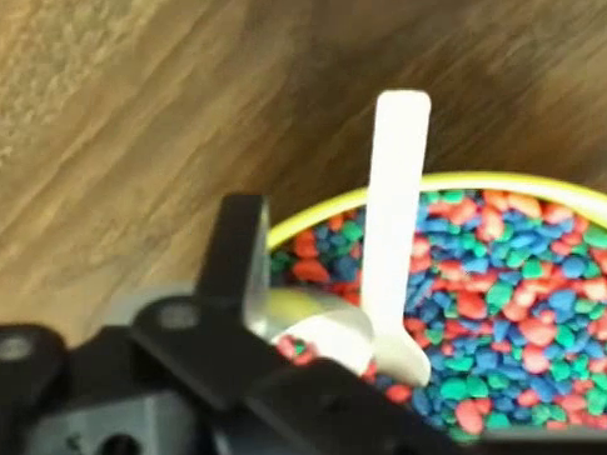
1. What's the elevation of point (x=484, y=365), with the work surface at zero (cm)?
3.1 centimetres
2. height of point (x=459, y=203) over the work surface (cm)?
4.3 centimetres
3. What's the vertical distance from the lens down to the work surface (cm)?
27.0 centimetres
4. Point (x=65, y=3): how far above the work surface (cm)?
0.0 centimetres
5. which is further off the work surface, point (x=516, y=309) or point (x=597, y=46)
Point (x=516, y=309)
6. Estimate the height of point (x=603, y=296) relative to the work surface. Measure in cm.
4.3 centimetres
